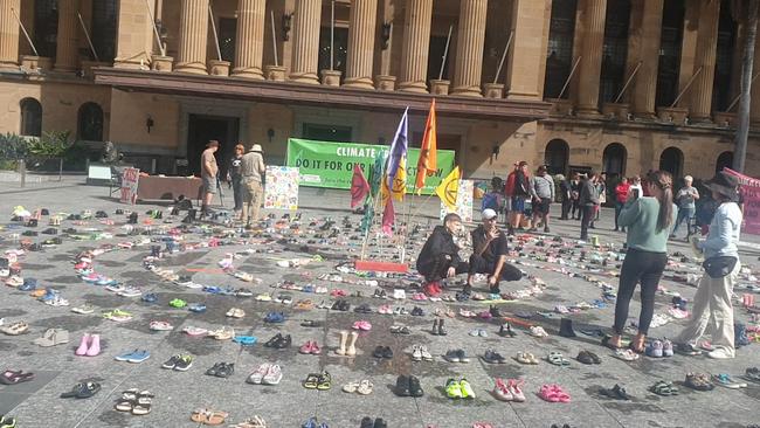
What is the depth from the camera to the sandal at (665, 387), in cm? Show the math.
Edge pixels: (649, 387), (678, 391)
True span across the line of sight ≈ 25.5 cm
Apparent span = √((678 − 649)² + (391 − 387)²) = 29 px
Focal length ≈ 670 px
Depth = focal length × true span / apparent span = 670 × 25.5 / 29 = 589.1 cm
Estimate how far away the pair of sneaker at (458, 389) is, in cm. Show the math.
Edge pixels: (444, 390), (473, 390)
True span across the line of sight ≈ 24.0 cm
Apparent span = 473 − 444 = 29 px
Depth = focal length × true span / apparent span = 670 × 24.0 / 29 = 554.5 cm
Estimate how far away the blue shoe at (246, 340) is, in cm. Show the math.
Edge pixels: (232, 340), (257, 340)
True span across the line of sight ≈ 24.6 cm
Apparent span = 257 − 232 = 25 px
Depth = focal length × true span / apparent span = 670 × 24.6 / 25 = 659.3 cm
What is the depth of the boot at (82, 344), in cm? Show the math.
Edge pixels: (88, 333), (78, 355)
True span across the line of sight ≈ 21.3 cm
Apparent span = √((88 − 78)² + (355 − 333)²) = 24 px
Depth = focal length × true span / apparent span = 670 × 21.3 / 24 = 594.6 cm
